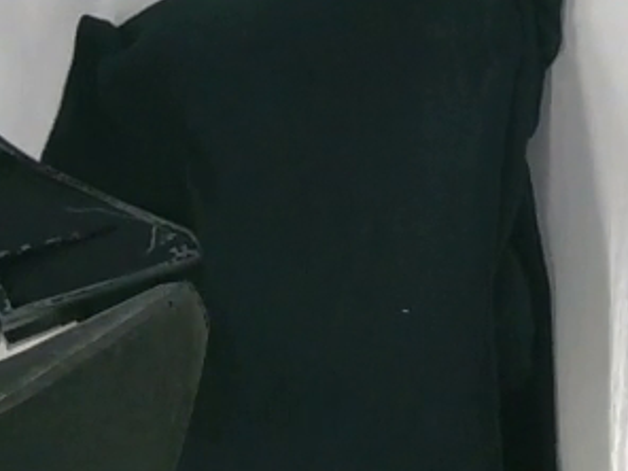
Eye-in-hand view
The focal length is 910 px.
Depth-wise, the spot at pixel (x=147, y=202) or the black t-shirt at pixel (x=355, y=251): which comes first?

the black t-shirt at pixel (x=355, y=251)

Depth-wise, the spot at pixel (x=622, y=73) or the spot at pixel (x=56, y=32): which comes first?

the spot at pixel (x=622, y=73)

Depth-wise, the spot at pixel (x=179, y=179) or the spot at pixel (x=355, y=77): which comes first?

the spot at pixel (x=355, y=77)

Depth-wise, the spot at pixel (x=336, y=219) or the spot at pixel (x=105, y=151): which comes first?

the spot at pixel (x=336, y=219)

What distance is there between the black t-shirt at pixel (x=355, y=251) and the spot at pixel (x=56, y=32)?

around 23.9 centimetres

What distance separates the spot at pixel (x=355, y=77) from the spot at pixel (x=179, y=179)?

around 9.9 centimetres

